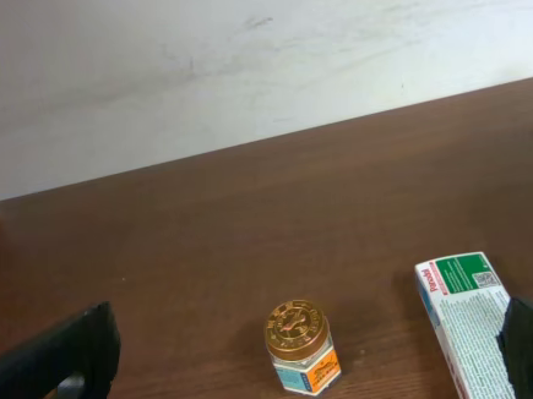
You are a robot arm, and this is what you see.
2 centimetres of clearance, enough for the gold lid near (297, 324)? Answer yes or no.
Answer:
no
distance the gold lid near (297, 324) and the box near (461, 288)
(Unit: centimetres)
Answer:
around 11.3 centimetres
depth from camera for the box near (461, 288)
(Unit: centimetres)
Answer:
around 26.7 centimetres
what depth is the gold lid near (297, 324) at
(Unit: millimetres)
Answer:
around 241 millimetres
